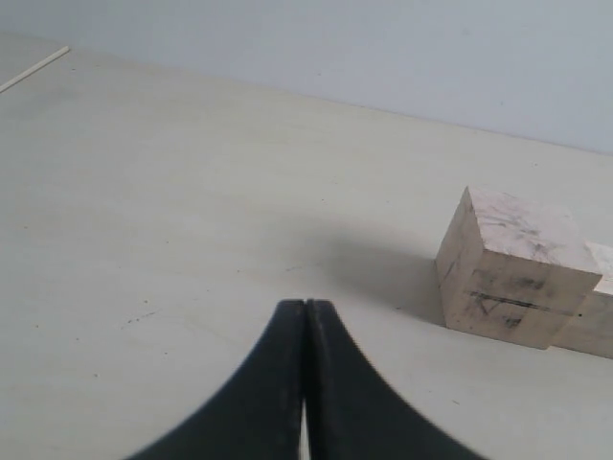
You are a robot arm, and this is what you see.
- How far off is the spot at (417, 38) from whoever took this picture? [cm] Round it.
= 61
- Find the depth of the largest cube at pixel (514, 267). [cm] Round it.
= 30
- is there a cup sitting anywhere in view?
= no
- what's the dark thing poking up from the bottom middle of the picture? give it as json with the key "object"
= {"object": "gripper"}
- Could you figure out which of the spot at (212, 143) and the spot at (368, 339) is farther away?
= spot at (212, 143)
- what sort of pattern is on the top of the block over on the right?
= blotchy, marble-like
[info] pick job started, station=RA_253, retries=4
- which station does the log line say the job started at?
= RA_253
